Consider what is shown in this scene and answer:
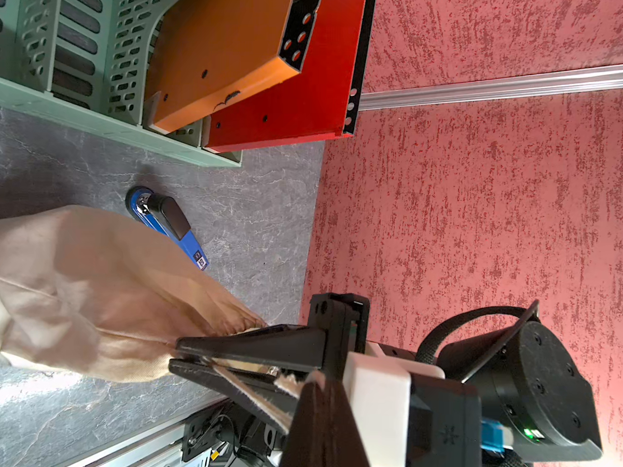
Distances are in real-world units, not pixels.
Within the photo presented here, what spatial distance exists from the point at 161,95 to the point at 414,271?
666mm

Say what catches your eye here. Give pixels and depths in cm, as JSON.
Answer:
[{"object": "red panel", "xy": [292, 109], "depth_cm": 32.4}, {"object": "orange panel", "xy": [222, 39], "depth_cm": 26.4}]

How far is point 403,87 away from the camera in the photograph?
822 mm

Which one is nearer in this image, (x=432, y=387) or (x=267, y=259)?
(x=432, y=387)

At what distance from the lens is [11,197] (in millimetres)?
323

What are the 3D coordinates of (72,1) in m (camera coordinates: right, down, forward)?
(-0.266, -0.243, 0.342)

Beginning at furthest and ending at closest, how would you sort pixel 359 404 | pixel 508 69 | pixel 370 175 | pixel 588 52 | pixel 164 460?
pixel 370 175 → pixel 508 69 → pixel 588 52 → pixel 164 460 → pixel 359 404

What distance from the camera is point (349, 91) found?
0.933ft

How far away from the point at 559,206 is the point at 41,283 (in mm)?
863

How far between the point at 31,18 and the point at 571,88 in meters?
0.935

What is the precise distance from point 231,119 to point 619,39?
28.74 inches

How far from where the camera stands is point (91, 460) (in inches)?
16.75

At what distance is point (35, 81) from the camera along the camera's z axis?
0.280 metres

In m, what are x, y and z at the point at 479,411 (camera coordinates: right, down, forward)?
(0.058, 0.058, 0.105)

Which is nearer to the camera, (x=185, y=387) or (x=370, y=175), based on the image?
(x=185, y=387)

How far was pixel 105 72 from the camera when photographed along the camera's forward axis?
37.4 cm

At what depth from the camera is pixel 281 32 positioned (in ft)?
0.629

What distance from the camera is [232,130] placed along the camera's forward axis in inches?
15.01
